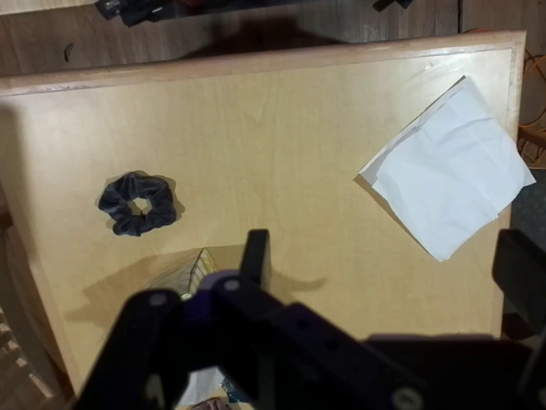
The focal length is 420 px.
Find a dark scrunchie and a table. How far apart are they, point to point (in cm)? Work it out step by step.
Dark scrunchie: at (118, 203), depth: about 58.8 cm
Table: at (282, 143), depth: about 59.3 cm
Difference across the image: about 24.7 cm
Depth difference = 59.3 - 58.8 = 0.5 cm
Straight-line distance = sqrt(difference across the image^2 + depth difference^2) = sqrt(24.7^2 + 0.5^2) = 24.7 cm
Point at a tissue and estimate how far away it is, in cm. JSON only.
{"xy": [452, 176], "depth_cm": 62.2}
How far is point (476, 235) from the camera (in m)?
0.669
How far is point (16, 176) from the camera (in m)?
0.578
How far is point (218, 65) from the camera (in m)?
0.553
